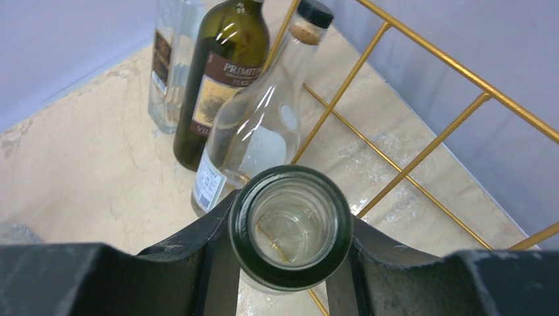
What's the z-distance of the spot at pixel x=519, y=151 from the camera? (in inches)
12
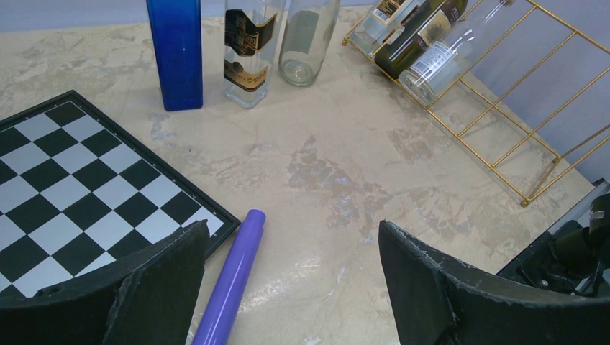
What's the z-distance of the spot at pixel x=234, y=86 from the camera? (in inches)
20
